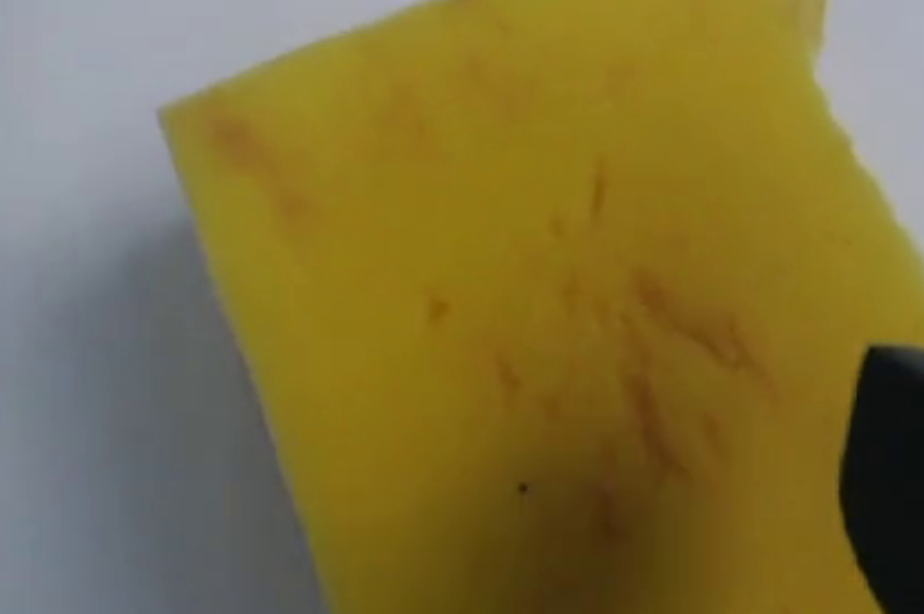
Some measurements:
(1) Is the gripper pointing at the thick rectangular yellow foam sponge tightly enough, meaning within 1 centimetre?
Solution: no
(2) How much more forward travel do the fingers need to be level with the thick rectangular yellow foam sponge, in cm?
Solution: 3.3 centimetres
